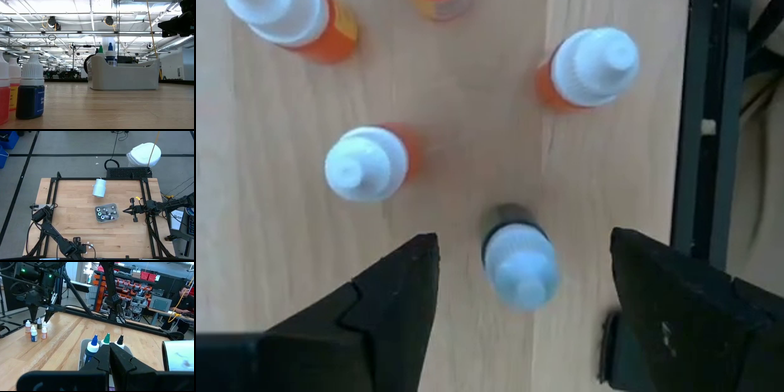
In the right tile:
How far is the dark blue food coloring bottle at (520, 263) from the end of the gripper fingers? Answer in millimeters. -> 17 millimeters.
